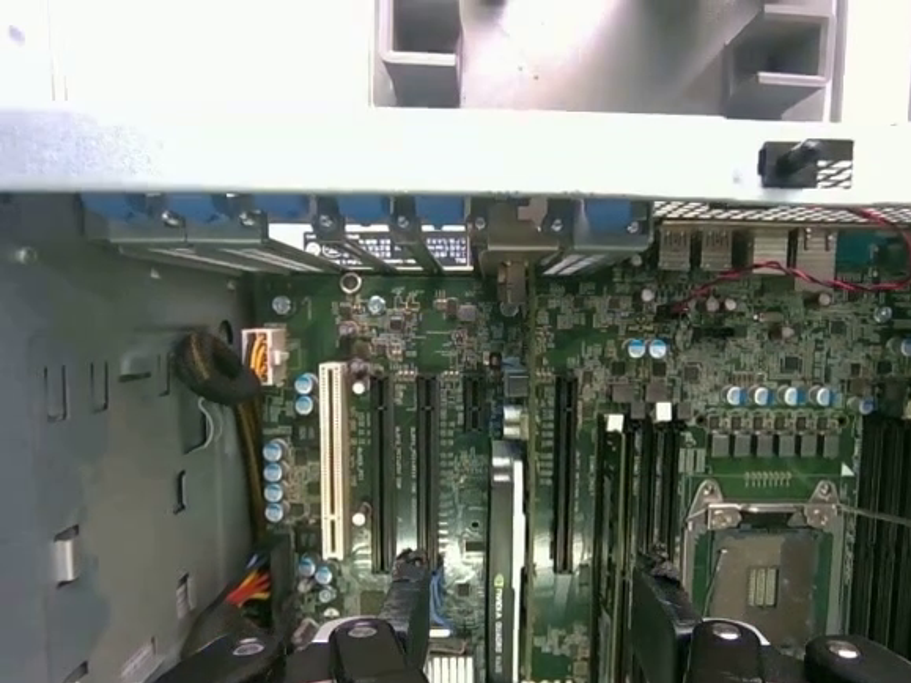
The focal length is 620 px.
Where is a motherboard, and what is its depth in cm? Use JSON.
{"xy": [620, 416], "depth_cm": 26.2}
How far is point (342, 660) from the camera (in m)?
0.10
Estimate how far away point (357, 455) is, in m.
0.28
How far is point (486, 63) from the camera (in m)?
0.28
